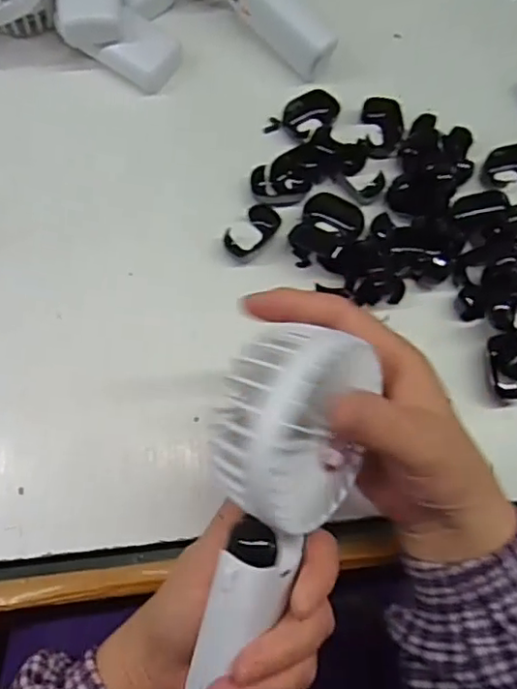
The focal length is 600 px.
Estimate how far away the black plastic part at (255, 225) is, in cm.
41.3
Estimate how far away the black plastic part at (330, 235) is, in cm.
41.3
